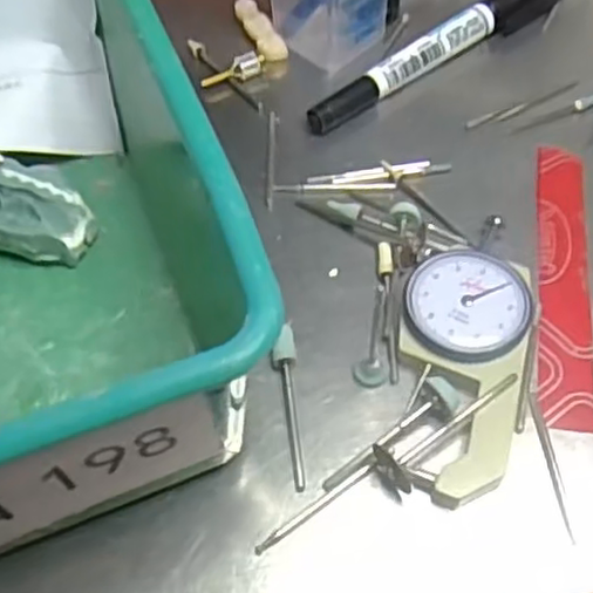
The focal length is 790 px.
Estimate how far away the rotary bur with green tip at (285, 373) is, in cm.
21.7
